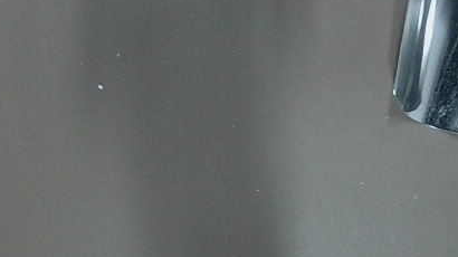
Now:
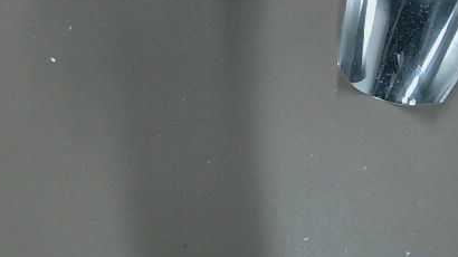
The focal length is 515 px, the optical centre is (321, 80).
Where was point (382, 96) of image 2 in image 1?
[435, 124]
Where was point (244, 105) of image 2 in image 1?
[294, 133]
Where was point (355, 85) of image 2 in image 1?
[409, 113]
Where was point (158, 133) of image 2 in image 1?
[206, 161]
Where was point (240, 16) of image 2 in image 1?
[291, 42]
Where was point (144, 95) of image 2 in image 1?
[193, 122]
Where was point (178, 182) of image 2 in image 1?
[226, 210]
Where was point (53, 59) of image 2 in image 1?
[100, 86]
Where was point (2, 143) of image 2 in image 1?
[49, 171]
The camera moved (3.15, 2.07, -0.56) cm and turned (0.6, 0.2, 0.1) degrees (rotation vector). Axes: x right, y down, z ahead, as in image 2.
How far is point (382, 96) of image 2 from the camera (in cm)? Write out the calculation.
Same point in image 1: (435, 124)
Lens distortion: small
Without the rotation = (435, 124) rotated by (-0.6, -0.2, -0.1) degrees = (433, 129)
Disparity in x = 433 - 382 = 51 px
Pixels from centre = 433 - 321 = 112 px
Depth = (focal length · move right - pixels from centre · move ahead) / disparity = (515 · 3.15 - 112 · (-0.56)) / 51 = (1622.25 - (-62.72)) / 51 = 1684.97 / 51 = 33.0 cm
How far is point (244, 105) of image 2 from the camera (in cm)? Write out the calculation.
Same point in image 1: (294, 133)
Lens distortion: small
Without the rotation = (294, 133) rotated by (-0.6, -0.2, -0.1) degrees = (292, 139)
Disparity in x = 292 - 244 = 48 px
Pixels from centre = 292 - 321 = -29 px
Depth = (focal length · move right - pixels from centre · move ahead) / disparity = (515 · 3.15 - (-29) · (-0.56)) / 48 = (1622.25 - 16.24) / 48 = 1606.01 / 48 = 33.5 cm
